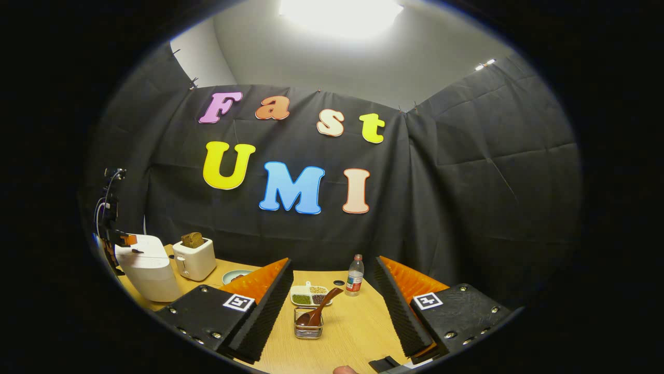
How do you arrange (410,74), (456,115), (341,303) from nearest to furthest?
(341,303) → (456,115) → (410,74)

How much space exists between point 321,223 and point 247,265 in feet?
1.674

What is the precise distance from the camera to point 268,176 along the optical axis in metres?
0.894

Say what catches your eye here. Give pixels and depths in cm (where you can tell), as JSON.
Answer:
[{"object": "light wooden table", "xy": [353, 332]}, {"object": "red label", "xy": [355, 282], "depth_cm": 56.1}, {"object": "small square wire-mesh chopstick holder", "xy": [308, 324]}]

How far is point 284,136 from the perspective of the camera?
95.7 centimetres

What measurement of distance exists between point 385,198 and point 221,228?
1.036 metres

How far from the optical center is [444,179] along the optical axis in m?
0.779

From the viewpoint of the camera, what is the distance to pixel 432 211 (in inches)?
31.97

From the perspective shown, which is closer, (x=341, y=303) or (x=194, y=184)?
(x=341, y=303)

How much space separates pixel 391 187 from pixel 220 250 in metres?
1.168

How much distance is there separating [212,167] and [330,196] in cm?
74.4

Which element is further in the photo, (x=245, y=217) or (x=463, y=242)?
(x=245, y=217)

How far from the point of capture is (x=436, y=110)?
0.924 m

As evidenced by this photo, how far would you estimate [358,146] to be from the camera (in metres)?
1.065

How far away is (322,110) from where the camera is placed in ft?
3.464

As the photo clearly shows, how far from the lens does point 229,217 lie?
808 millimetres

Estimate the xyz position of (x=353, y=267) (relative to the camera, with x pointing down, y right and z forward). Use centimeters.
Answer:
(34.7, 8.4, 58.4)

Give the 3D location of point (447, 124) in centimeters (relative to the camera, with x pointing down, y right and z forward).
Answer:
(-48.3, 75.3, 80.7)
